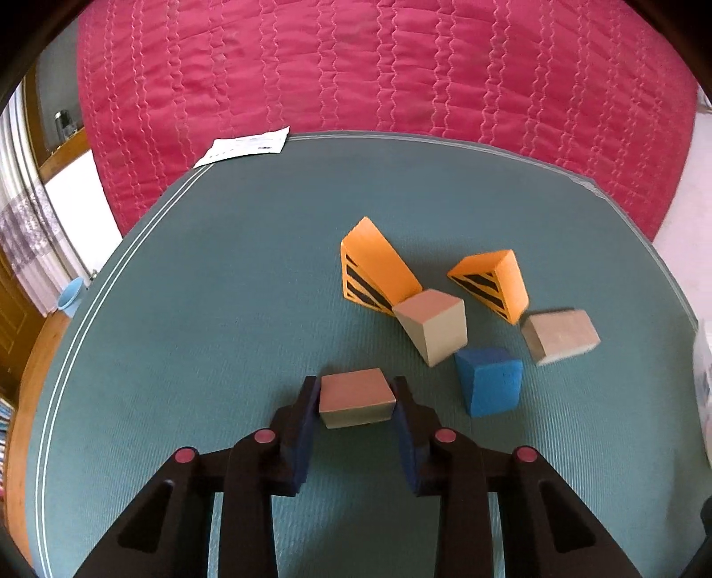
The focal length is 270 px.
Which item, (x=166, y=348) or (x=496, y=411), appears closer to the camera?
(x=496, y=411)

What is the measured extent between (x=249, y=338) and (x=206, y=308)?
4.4 centimetres

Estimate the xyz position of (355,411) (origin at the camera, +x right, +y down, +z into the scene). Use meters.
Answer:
(-0.001, 0.039, 0.104)

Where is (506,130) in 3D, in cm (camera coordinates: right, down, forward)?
(28.9, -35.5, 39.0)

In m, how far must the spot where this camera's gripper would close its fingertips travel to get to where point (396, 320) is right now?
0.048

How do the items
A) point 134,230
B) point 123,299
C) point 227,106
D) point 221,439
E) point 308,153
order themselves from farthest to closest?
point 227,106
point 308,153
point 134,230
point 123,299
point 221,439

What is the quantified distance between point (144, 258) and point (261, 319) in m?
0.161

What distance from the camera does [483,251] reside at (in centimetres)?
20.1

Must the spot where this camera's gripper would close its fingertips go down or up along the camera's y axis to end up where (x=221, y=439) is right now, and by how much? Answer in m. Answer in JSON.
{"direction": "down", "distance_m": 0.028}

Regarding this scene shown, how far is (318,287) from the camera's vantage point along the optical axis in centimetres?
17.5

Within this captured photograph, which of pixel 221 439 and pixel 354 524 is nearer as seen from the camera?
pixel 354 524

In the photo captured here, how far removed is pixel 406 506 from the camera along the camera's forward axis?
0.320 feet

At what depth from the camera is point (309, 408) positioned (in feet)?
0.317

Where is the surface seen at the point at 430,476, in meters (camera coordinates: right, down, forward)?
(0.020, 0.046, 0.065)

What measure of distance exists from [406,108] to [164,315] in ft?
1.581

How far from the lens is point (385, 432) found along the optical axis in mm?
120

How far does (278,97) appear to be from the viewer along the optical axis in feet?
1.186

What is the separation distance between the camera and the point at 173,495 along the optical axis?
0.152 feet

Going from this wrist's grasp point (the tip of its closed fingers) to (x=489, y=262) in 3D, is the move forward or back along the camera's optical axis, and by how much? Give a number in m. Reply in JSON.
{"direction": "forward", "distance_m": 0.026}

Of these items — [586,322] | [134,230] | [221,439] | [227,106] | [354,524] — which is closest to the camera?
[354,524]

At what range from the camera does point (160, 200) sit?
0.270 metres

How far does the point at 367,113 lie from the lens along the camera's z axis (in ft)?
1.286

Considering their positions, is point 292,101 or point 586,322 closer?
point 586,322

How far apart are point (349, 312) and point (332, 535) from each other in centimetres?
12.1

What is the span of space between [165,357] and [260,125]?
460mm

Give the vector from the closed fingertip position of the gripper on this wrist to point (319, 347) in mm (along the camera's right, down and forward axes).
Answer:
(-21, -16, 18)

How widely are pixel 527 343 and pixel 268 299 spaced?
0.166 m
